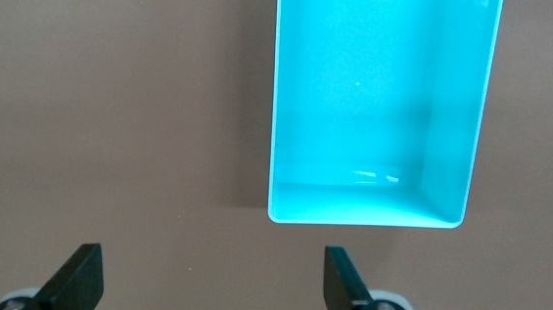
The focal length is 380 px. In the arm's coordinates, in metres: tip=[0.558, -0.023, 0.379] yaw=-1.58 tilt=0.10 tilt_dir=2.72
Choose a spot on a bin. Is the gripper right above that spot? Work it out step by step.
Bin: pixel (461, 77)
Spot straight below the gripper: (242, 103)
Gap right in the picture ≈ 0.271 m
Gap up in the picture ≈ 0.040 m
Picture right, in the arm's axes = (cos(yaw), sin(yaw)) = (cos(-1.58), sin(-1.58)) = (-0.009, -1.000)
Picture up, in the arm's axes = (-sin(yaw), cos(yaw)) = (1.000, -0.009)
Move = gap right · picture right + gap up · picture up = 0.271 · (-0.009, -1.000) + 0.040 · (1.000, -0.009) = (0.038, -0.271) m
New position = tip + move = (0.558, -0.023) + (0.038, -0.271) = (0.596, -0.294) m
Length of the move = √(0.038² + (-0.271)²) = 0.274 m
Lined up (within 0.02 m)? 0.274 ≥ 0.02, so no
